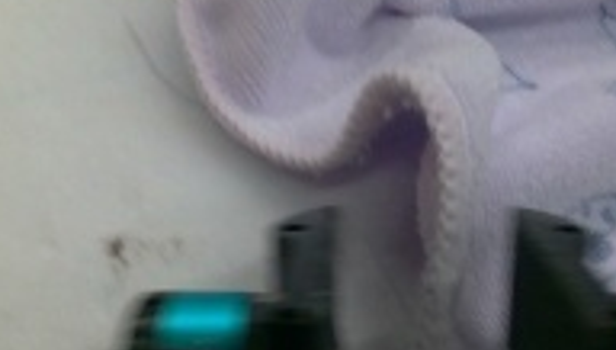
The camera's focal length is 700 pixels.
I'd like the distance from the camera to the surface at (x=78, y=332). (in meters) It's roughly 0.11 m from the lens.
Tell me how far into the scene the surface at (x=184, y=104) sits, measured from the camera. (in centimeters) Estimated at 13 cm.
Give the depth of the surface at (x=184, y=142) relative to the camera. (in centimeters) Around 13 cm.
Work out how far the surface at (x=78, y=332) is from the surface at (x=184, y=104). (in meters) About 0.05 m apart.
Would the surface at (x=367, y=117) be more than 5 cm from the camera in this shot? Yes
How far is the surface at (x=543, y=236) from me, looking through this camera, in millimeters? Close to 87 mm.
